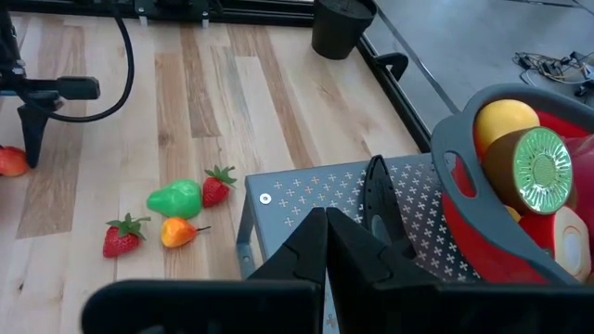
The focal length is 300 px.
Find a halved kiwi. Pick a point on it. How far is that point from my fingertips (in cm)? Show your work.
Where the fingertips would meet: pixel (326, 220), depth ≈ 10.9 cm
Halved kiwi: pixel (526, 162), depth ≈ 17.0 cm
Forward = object depth - fingertip depth = 17.0 - 10.9 = 6.1 cm
Right of the fingertips ≈ 12.0 cm
Down from the fingertips ≈ -2.2 cm
Distance = sqrt(forward^2 + right^2 + down^2) = sqrt(6.1^2 + 12.0^2 + (-2.2)^2) = 13.6 cm
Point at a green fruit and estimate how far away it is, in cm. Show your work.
Location: (176, 200)
Edge pixels: (148, 199), (200, 199)
Span in the image = 200 - 148 = 52 px
Actual span ≈ 6.0 cm
Distance from the camera = focal length * actual span / span in the image = 300 * 6.0 / 52 = 34.6 cm
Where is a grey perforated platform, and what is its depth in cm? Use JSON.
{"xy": [285, 193], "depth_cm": 23.8}
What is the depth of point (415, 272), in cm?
6.1
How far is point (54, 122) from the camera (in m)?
0.38
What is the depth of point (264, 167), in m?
0.41
